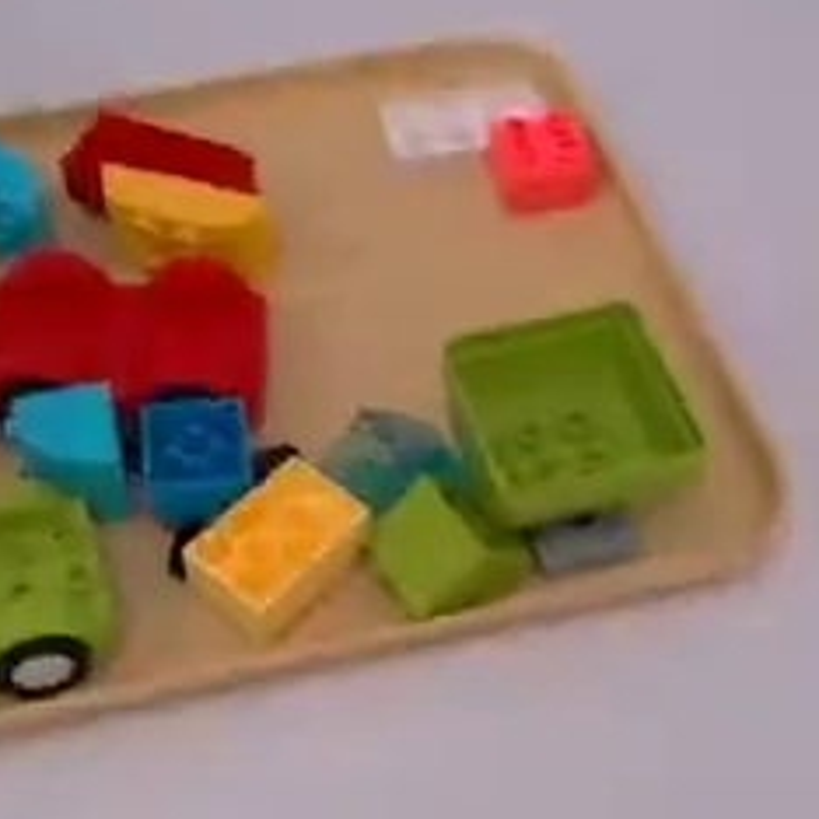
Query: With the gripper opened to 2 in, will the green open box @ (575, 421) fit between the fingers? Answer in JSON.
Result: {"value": false}
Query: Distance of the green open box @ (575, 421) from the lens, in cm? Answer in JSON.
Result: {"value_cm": 42.8}
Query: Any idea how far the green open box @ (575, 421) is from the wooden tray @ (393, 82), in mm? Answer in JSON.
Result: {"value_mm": 205}
